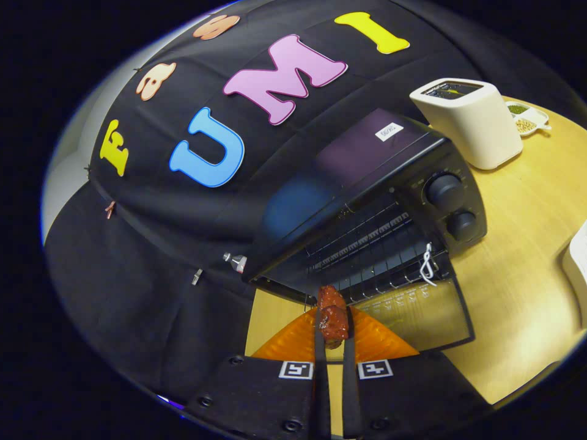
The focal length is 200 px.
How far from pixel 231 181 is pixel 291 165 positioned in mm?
264

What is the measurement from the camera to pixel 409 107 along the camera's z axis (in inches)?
19.64

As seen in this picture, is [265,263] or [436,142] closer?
[436,142]

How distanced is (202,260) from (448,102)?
47.93 inches

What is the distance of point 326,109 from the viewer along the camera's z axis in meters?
0.568

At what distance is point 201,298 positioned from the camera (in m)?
0.910

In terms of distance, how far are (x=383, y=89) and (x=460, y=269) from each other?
65.2 centimetres

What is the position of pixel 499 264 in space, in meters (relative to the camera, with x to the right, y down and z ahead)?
(0.265, 0.065, 0.150)

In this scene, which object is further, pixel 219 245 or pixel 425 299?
pixel 219 245

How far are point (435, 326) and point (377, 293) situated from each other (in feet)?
0.359

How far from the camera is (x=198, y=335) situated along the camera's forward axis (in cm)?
76.9

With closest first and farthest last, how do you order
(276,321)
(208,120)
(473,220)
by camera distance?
(473,220), (276,321), (208,120)

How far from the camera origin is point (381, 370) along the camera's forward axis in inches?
2.06

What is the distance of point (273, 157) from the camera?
0.713 m

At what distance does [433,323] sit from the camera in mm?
188

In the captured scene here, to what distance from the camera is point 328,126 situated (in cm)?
61.0

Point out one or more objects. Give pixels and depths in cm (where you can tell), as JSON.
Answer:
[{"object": "white toaster", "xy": [470, 122], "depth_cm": 17.0}, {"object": "black toaster oven", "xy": [387, 202]}, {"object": "table", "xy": [521, 244]}]

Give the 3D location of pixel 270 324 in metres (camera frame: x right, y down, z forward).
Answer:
(-0.085, 0.361, 0.531)
